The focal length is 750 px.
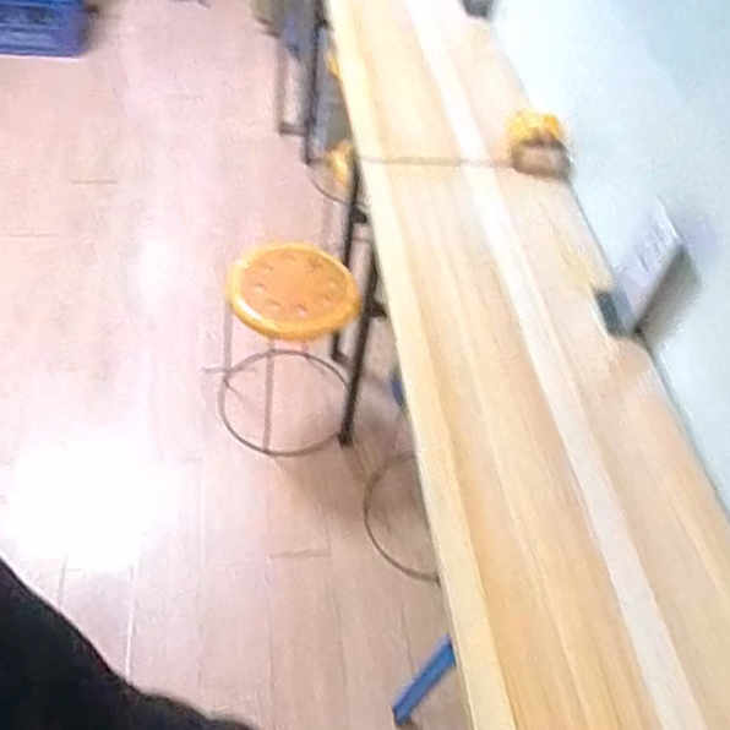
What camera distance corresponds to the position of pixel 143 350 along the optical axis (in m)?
2.060

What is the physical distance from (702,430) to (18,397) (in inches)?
64.83

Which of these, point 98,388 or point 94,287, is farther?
point 94,287

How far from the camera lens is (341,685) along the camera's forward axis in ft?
5.198

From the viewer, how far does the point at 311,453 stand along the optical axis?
1.920m

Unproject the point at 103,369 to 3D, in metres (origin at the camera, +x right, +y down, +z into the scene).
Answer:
(-0.709, 0.012, 2.022)

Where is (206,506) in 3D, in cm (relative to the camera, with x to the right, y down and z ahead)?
(-38.5, 34.3, 180.7)

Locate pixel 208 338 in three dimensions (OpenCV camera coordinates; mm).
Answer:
(-437, -74, 2085)

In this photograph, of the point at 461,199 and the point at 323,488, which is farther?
the point at 323,488

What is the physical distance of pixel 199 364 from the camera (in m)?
2.054

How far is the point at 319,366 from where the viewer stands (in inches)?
80.61

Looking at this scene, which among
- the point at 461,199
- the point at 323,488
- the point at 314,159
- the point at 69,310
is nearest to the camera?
the point at 461,199

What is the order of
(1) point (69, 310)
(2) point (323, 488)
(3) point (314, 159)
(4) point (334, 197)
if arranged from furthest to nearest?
(3) point (314, 159) → (4) point (334, 197) → (1) point (69, 310) → (2) point (323, 488)

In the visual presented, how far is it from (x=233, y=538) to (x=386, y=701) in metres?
0.499

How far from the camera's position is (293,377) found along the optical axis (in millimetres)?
2034

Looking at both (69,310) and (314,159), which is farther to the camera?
(314,159)

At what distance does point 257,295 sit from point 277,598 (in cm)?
68.2

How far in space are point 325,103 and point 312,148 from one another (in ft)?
0.530

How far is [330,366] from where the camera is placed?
6.723 feet

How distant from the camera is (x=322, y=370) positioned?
2038 millimetres

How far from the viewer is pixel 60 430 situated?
1924 millimetres

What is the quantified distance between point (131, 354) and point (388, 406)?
0.732 m

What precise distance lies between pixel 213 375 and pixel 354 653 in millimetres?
832
